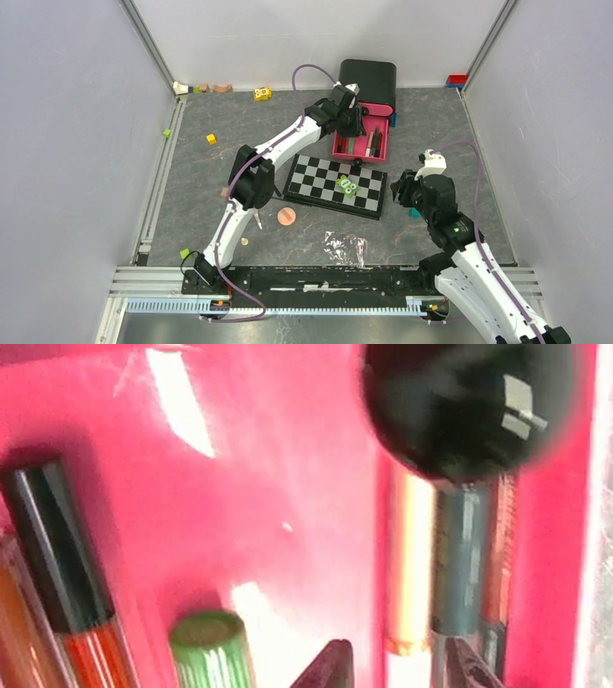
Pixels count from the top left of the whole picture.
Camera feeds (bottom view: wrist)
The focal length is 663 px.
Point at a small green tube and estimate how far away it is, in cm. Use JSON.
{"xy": [213, 673], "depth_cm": 16.1}
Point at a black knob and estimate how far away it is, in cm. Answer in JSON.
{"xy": [468, 370], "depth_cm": 8.0}
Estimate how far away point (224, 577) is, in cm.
16.7
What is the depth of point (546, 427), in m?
0.086
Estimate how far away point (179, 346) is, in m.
0.143
